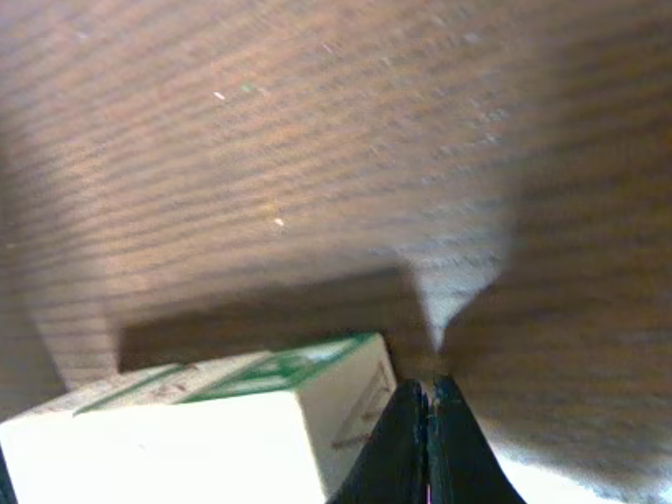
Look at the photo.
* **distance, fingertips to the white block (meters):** 0.03
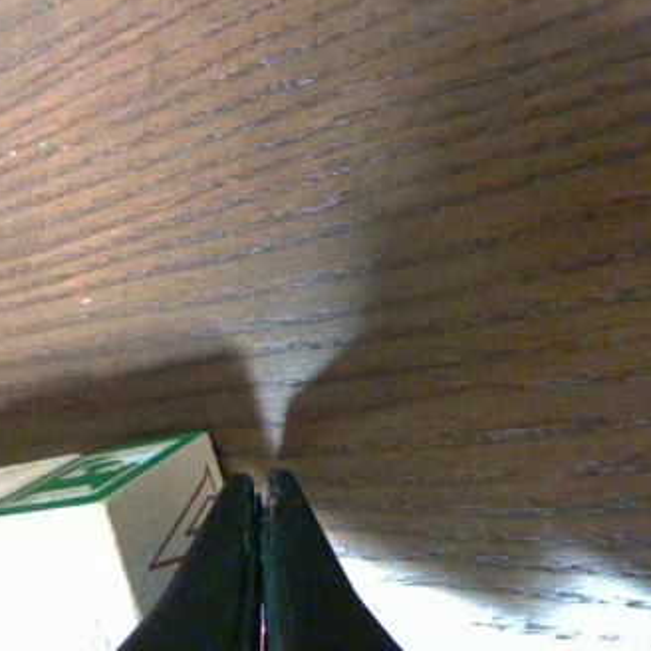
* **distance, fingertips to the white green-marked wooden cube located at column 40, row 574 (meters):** 0.03
